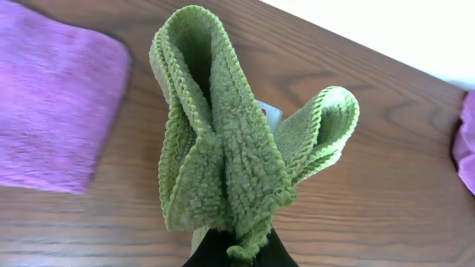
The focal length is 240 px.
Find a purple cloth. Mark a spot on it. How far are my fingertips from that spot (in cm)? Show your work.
Where the fingertips would meet: at (237, 219), depth: about 9.5 cm
Purple cloth: at (64, 63), depth: about 17.3 cm
Ahead = object depth - fingertip depth = 17.3 - 9.5 = 7.8 cm
Right of the fingertips: about -12.6 cm
Down from the fingertips: about -8.5 cm
Distance = sqrt(ahead^2 + right^2 + down^2) = sqrt(7.8^2 + (-12.6)^2 + (-8.5)^2) = 17.1 cm
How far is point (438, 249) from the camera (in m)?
0.393
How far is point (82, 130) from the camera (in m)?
0.178
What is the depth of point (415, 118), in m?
0.417
